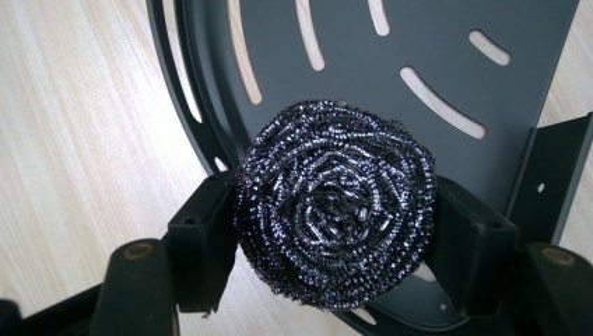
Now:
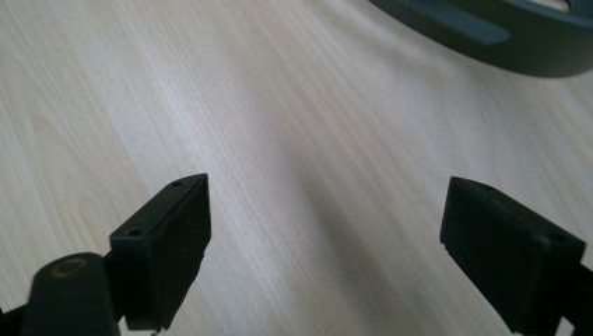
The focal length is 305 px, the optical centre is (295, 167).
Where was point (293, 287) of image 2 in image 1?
out of view
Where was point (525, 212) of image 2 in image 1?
on the gripper
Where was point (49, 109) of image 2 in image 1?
[20, 278]
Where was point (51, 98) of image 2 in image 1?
[22, 268]
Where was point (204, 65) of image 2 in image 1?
hidden
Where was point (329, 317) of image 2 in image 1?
out of view
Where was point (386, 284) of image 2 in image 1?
out of view
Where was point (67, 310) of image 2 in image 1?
on the gripper
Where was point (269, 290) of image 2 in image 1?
out of view
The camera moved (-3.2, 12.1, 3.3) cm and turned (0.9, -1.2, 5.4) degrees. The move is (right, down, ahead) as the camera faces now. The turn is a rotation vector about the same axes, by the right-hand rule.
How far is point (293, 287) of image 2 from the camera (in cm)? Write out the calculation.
Match in image 1: out of view, so can't triangulate
Depth ≈ 14.5 cm
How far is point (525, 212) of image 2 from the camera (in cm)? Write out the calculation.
Match in image 1: it moves with the camera, so can't triangulate
Depth ≈ 6.9 cm
